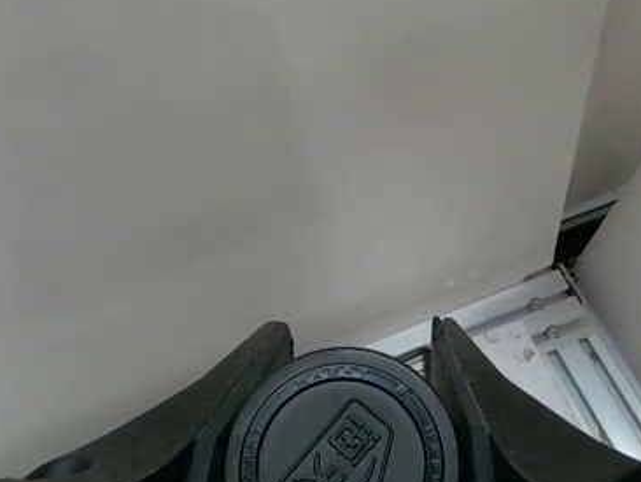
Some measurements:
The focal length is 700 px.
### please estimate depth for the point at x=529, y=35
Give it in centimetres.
37 cm

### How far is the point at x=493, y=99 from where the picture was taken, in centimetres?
40 cm

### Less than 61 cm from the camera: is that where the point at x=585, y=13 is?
yes

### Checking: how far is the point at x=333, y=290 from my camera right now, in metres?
0.50 m

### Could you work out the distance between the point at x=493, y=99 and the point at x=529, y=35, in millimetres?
44 mm

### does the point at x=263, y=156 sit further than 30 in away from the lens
no

